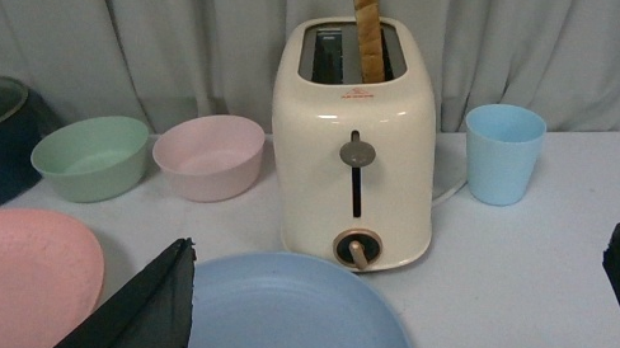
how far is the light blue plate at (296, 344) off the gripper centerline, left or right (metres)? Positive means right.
-0.040
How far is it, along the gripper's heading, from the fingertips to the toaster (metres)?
0.227
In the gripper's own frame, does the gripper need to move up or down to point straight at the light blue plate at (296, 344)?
down
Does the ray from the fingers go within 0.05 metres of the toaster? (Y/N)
N
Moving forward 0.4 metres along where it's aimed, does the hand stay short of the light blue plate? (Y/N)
N
